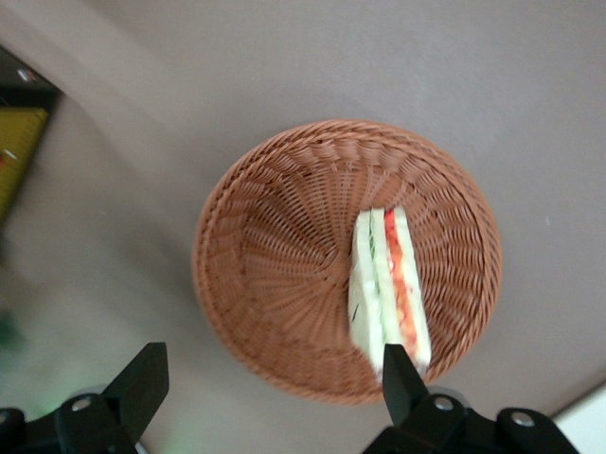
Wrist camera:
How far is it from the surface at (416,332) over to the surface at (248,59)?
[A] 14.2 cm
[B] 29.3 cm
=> [B]
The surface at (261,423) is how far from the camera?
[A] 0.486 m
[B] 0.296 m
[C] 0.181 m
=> [A]
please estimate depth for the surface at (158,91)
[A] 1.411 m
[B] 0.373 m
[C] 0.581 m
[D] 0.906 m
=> [B]
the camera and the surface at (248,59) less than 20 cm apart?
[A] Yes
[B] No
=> [B]
